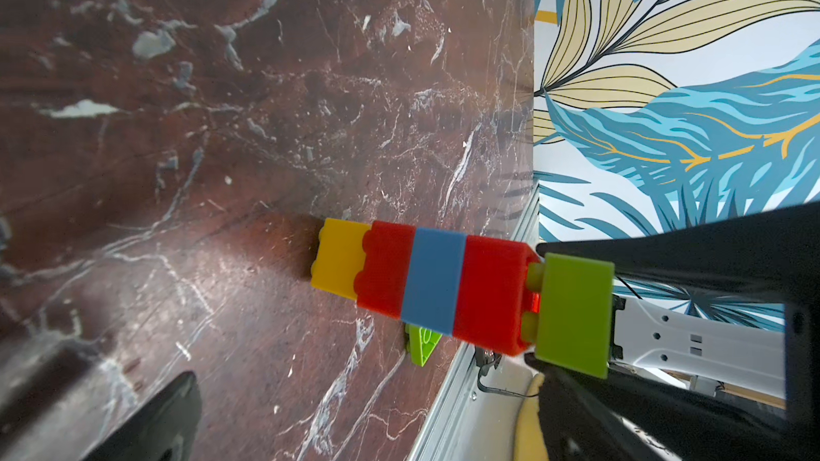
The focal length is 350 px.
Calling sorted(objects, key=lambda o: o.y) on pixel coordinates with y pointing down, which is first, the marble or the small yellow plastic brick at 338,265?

The marble.

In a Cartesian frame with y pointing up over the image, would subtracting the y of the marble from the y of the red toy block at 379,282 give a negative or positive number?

Negative.

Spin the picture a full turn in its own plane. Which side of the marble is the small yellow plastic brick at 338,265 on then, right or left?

Right.

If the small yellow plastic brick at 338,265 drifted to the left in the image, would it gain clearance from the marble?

No.

